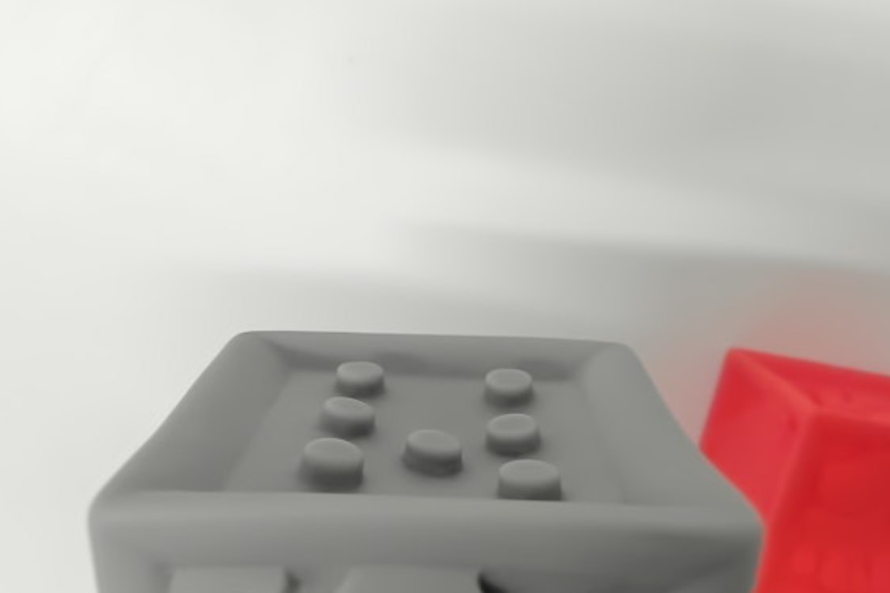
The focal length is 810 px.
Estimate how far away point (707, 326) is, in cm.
23.6
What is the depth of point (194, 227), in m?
0.228
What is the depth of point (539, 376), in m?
0.104
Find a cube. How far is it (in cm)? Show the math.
Pixel: (427, 539)
Edge pixels: (91, 537), (759, 537)
Span in pixels = 759 − 91 = 668 px
Real span ≈ 5.8 cm
Depth = focal length × real span ÷ span in pixels = 810 × 5.8 ÷ 668 = 7.0 cm
